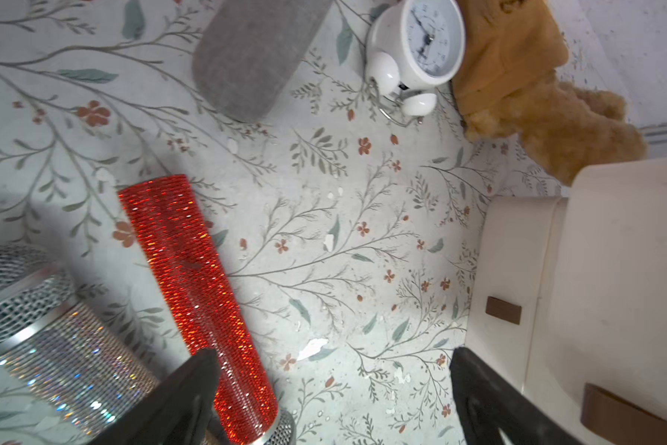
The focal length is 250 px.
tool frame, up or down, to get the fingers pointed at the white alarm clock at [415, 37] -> It's up.
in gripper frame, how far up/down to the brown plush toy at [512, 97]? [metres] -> It's 0.077 metres up in the gripper's frame.
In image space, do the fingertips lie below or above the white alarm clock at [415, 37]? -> In the photo, the fingertips are below the white alarm clock at [415, 37].
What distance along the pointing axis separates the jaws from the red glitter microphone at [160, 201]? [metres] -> About 0.091 metres along the axis.
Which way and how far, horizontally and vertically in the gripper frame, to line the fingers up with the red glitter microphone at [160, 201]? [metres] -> Move 0.119 metres left and 0.023 metres up.
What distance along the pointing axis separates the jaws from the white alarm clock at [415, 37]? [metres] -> About 0.197 metres along the axis.
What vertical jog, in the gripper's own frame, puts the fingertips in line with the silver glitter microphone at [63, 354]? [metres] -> Move the gripper 0.044 metres down.
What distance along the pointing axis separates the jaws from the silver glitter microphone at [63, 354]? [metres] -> About 0.034 metres along the axis.
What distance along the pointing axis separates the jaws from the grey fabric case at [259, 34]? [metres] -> About 0.141 metres along the axis.
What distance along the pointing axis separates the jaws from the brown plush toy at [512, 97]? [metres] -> About 0.203 metres along the axis.
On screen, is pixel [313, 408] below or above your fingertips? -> In the picture, pixel [313, 408] is below the fingertips.
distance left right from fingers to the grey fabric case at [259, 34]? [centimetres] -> Looks like 5.4 centimetres left.
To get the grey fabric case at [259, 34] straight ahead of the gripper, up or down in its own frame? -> Move up.
